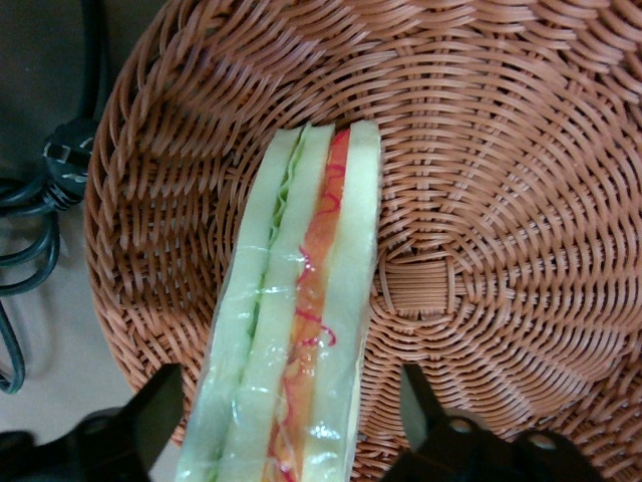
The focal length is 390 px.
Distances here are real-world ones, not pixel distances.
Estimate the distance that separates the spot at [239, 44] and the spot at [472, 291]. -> The Euclidean distance from the spot at [239, 44] to the spot at [472, 291] measures 14.4 cm.
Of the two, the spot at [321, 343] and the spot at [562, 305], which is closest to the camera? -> Weighing the spot at [321, 343] against the spot at [562, 305] for camera distance, the nearer is the spot at [321, 343].
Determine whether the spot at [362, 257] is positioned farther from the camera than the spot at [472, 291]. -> No.
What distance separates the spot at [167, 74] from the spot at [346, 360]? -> Measured point to point, the spot at [167, 74] and the spot at [346, 360] are 11.7 cm apart.
